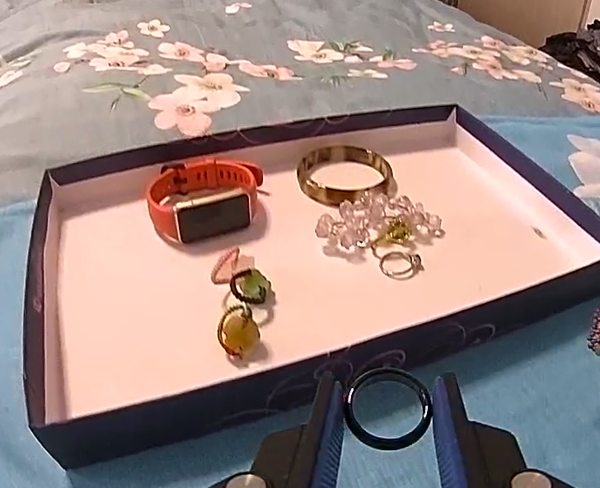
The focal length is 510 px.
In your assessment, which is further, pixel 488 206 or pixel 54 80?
pixel 54 80

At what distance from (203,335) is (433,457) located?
11.4 centimetres

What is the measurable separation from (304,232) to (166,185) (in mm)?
92

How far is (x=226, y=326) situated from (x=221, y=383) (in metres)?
0.044

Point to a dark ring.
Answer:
(387,408)

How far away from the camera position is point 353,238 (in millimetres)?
277

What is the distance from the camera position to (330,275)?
259 millimetres

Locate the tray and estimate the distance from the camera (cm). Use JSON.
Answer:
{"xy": [297, 386], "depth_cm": 18.8}

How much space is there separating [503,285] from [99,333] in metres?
0.207

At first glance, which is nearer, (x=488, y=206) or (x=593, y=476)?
(x=593, y=476)

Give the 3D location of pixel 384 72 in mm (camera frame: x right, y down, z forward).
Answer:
(122, -261, 736)

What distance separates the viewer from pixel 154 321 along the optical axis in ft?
0.766

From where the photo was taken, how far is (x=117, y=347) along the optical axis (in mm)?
221

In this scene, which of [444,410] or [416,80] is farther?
[416,80]

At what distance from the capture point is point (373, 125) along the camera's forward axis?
1.151 feet

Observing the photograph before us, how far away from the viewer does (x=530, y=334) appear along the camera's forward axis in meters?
0.226

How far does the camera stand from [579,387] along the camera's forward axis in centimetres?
19.9

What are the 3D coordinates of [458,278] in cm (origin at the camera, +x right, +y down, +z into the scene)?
(8.3, 1.8, 25.7)

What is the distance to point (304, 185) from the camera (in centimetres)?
31.2
